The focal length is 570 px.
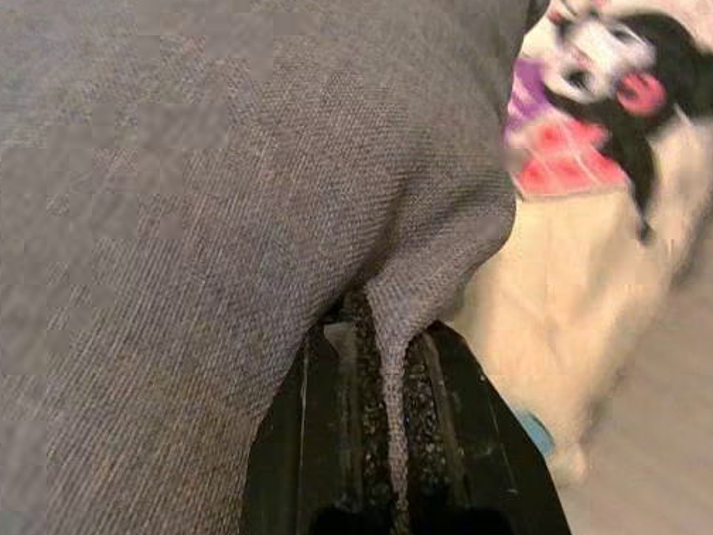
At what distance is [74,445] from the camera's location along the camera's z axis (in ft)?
0.25

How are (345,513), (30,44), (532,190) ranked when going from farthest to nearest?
(532,190) > (30,44) > (345,513)

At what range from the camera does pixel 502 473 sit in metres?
0.07

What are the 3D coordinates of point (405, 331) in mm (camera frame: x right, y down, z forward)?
(7, 10, 90)

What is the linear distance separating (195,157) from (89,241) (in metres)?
0.02

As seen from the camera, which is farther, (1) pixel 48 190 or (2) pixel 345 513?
(1) pixel 48 190

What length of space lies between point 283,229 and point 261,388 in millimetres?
27

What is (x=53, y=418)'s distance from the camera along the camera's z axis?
76 millimetres

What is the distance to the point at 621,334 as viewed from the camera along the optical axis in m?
0.48

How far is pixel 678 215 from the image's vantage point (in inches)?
20.53

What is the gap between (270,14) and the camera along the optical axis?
0.425 ft

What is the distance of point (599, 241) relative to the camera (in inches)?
17.96

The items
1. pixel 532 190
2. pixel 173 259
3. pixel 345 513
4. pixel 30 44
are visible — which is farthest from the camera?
pixel 532 190

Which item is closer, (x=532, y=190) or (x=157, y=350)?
(x=157, y=350)

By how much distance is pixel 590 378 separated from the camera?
45.7 centimetres

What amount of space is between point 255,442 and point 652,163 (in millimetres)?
504

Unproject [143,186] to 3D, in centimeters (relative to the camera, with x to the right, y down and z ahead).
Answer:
(-3.7, -1.4, 9.7)

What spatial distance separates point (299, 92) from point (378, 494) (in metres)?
0.08

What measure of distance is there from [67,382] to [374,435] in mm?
44

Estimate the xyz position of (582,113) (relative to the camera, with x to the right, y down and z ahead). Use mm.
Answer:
(188, -129, 488)

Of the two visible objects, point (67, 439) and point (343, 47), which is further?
point (343, 47)

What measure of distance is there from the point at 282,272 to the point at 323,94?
0.04 m

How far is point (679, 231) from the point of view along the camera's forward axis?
0.53 metres
